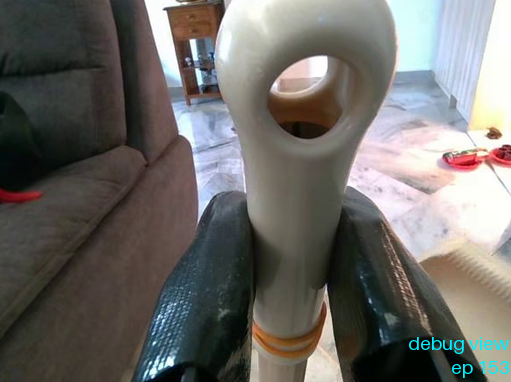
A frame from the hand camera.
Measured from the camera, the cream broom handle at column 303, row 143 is 6.2 cm away.
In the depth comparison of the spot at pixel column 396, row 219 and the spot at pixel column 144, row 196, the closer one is the spot at pixel column 144, row 196.
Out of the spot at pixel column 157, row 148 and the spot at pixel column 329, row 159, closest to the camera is the spot at pixel column 329, row 159.
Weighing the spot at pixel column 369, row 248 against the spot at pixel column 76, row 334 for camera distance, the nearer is the spot at pixel column 369, row 248.
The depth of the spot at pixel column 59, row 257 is 56.6 cm.
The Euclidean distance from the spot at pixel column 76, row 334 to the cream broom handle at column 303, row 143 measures 66.6 cm.
